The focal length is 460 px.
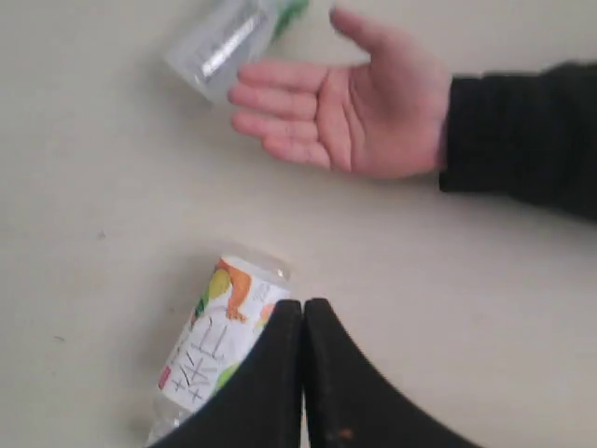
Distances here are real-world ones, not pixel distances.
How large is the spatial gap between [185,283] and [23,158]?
0.22 metres

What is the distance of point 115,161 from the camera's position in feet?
1.49

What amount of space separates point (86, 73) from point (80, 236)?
0.17 m

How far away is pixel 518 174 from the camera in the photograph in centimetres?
29.6

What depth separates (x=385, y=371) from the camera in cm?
37.2

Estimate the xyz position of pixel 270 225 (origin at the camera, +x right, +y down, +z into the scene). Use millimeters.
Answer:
(-24, 17, 410)

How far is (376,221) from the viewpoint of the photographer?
1.281 ft

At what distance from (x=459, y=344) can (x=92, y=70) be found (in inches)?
17.07

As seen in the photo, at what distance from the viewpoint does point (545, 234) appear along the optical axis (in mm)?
362

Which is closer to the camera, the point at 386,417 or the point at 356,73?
the point at 386,417

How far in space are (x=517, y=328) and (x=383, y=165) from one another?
6.68 inches

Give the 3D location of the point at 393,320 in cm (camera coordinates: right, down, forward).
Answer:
(7.9, 9.3, 37.7)

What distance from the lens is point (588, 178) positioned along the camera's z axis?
27.7 cm

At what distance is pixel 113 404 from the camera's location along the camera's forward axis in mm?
419

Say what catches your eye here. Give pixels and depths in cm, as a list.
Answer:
- wider bottle (219,340): 33.8 cm

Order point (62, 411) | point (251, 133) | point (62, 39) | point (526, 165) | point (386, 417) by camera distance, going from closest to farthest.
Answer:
point (386, 417), point (526, 165), point (251, 133), point (62, 411), point (62, 39)

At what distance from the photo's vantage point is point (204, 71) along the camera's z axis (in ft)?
1.26

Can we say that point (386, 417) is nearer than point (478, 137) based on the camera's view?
Yes
